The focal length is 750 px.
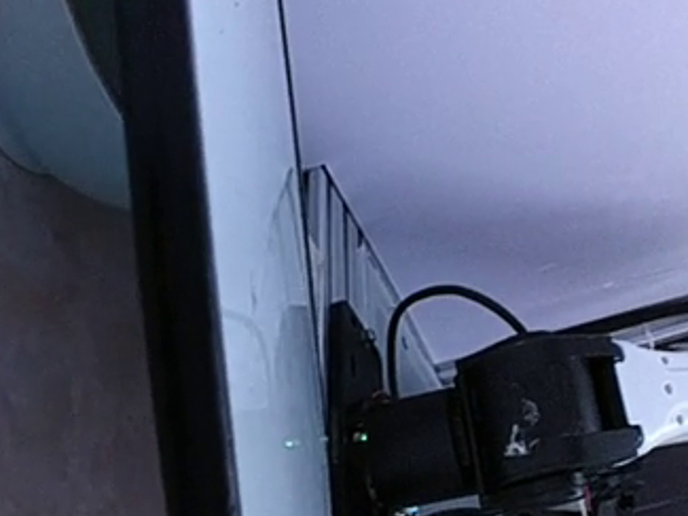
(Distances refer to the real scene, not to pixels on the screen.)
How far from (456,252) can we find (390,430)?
244 millimetres

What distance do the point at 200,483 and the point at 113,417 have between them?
181 millimetres

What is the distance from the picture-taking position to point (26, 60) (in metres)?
0.170

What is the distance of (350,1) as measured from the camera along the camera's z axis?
17.49 inches

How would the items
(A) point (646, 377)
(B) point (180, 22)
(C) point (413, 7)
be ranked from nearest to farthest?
(B) point (180, 22) → (A) point (646, 377) → (C) point (413, 7)

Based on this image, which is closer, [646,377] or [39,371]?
[39,371]

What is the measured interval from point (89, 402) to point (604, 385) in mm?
261

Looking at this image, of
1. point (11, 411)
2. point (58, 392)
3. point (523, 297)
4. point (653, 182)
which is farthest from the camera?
point (523, 297)

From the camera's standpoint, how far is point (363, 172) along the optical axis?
54.5 cm

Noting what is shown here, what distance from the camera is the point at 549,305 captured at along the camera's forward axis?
65.8cm

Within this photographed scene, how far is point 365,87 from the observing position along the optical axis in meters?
0.490

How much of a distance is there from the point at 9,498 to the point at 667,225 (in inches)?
21.82

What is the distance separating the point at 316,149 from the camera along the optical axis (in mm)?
526

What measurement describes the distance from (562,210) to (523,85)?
12.4 centimetres

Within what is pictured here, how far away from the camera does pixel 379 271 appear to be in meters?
0.607

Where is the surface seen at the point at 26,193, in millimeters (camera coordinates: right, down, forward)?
(-97, -21, 216)

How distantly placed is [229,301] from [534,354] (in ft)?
1.049

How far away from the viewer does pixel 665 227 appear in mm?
589

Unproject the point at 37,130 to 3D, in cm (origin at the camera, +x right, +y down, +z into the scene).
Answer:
(-8.2, -3.5, 18.7)

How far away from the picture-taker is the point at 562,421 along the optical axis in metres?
0.347

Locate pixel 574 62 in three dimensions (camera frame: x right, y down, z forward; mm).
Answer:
(157, -131, 478)

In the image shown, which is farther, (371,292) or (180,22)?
(371,292)
